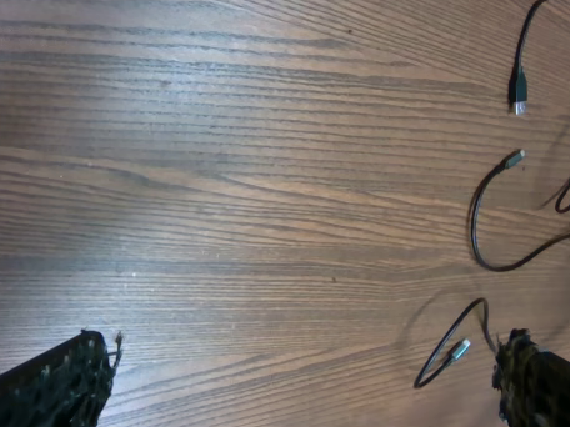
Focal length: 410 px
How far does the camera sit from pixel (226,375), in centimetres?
approx. 37.2 cm
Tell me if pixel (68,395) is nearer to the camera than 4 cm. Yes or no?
no
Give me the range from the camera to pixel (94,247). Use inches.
approx. 11.8 in
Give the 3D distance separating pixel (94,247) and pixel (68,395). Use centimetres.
approx. 23.7 cm
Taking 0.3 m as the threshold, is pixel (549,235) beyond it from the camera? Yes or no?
yes
